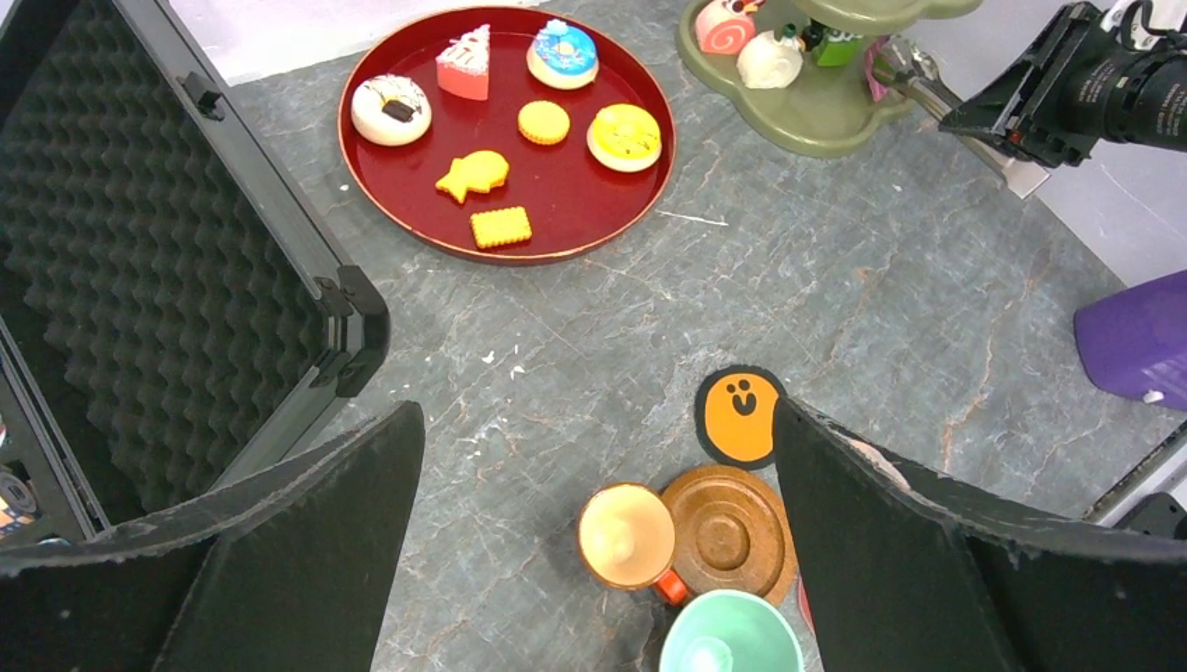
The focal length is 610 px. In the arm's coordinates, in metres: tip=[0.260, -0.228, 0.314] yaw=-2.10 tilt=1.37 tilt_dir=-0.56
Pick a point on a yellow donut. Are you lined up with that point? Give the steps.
Yellow donut: at (624, 140)
Spot straight below the gripper: (536, 568)
Error right in the picture ≈ 0.064 m
Error up in the picture ≈ 0.357 m
Picture right, in the arm's axes = (cos(yaw), sin(yaw)) = (cos(-2.10), sin(-2.10)) = (-0.505, -0.863)
Picture up, in the arm's axes = (-sin(yaw), cos(yaw)) = (0.863, -0.505)
Move = error right × picture right + error up × picture up = 0.064 × (-0.505, -0.863) + 0.357 × (0.863, -0.505) = (0.276, -0.236) m
Goal = tip + move = (0.260, -0.228) + (0.276, -0.236) = (0.536, -0.464) m
Distance to move = √(0.276² + (-0.236)²) = 0.363 m
Lined up (within 0.02 m)? 0.363 ≥ 0.02, so no
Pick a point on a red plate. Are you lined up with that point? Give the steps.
Red plate: at (583, 199)
Spot straight below the gripper: (536, 568)
Error right in the picture ≈ 0.029 m
Error up in the picture ≈ 0.311 m
Picture right, in the arm's axes = (cos(yaw), sin(yaw)) = (cos(-2.10), sin(-2.10)) = (-0.505, -0.863)
Picture up, in the arm's axes = (-sin(yaw), cos(yaw)) = (0.863, -0.505)
Move = error right × picture right + error up × picture up = 0.029 × (-0.505, -0.863) + 0.311 × (0.863, -0.505) = (0.254, -0.182) m
Goal = tip + move = (0.260, -0.228) + (0.254, -0.182) = (0.514, -0.410) m
Distance to move = √(0.254² + (-0.182)²) = 0.312 m
Lined up (within 0.02 m)? 0.312 ≥ 0.02, so no
